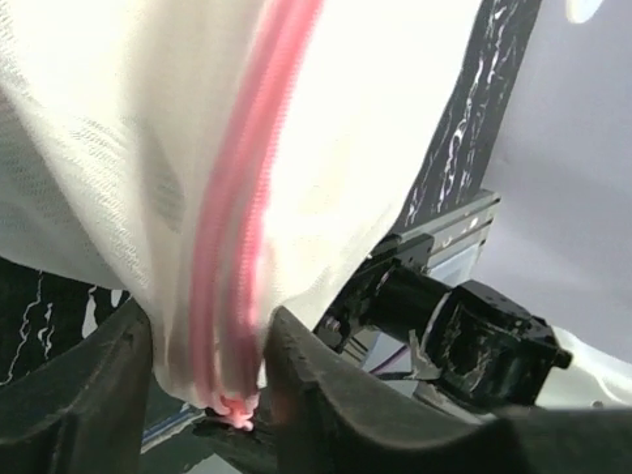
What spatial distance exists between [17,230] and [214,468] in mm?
324

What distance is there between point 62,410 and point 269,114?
70 millimetres

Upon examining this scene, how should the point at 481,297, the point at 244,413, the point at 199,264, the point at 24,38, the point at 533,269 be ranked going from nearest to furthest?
the point at 24,38 → the point at 199,264 → the point at 244,413 → the point at 481,297 → the point at 533,269

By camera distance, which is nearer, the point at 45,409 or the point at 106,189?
the point at 45,409

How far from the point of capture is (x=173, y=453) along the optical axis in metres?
0.349

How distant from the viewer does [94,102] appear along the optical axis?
11.0 cm

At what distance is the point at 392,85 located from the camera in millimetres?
152

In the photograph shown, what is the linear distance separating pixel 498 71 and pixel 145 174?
0.529 metres

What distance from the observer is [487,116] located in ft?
1.991

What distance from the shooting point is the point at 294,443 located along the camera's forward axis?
0.084 m

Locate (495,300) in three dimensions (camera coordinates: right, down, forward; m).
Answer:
(0.134, 0.049, 0.459)

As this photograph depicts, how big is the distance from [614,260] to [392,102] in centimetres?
60.7

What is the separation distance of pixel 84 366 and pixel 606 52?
0.668 m

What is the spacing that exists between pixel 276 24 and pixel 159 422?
10.99 inches

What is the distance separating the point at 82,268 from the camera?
13.7cm

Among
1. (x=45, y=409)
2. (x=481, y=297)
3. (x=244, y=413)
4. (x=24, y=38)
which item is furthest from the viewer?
(x=481, y=297)

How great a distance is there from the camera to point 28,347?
223 mm

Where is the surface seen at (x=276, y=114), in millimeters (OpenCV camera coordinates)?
(-8, -25, 116)

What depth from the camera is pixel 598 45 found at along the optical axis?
0.635 metres

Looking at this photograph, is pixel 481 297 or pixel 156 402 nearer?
pixel 156 402

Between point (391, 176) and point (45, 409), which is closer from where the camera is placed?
point (45, 409)

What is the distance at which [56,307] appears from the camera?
0.229 metres

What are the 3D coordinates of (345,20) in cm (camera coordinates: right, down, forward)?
(0.6, -4.7, 12.5)
